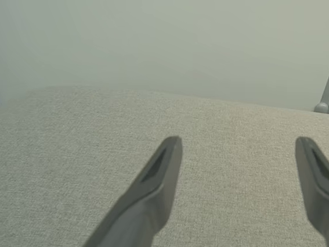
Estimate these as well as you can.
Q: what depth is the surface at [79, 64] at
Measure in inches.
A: around 31.0 inches
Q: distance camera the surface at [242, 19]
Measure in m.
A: around 0.636 meters
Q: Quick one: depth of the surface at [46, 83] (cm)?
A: around 83.5 centimeters
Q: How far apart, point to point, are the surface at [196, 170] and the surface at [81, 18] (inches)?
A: around 21.2 inches
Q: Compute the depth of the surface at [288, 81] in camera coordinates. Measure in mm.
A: around 697 millimeters
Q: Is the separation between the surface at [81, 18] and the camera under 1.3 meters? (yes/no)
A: yes
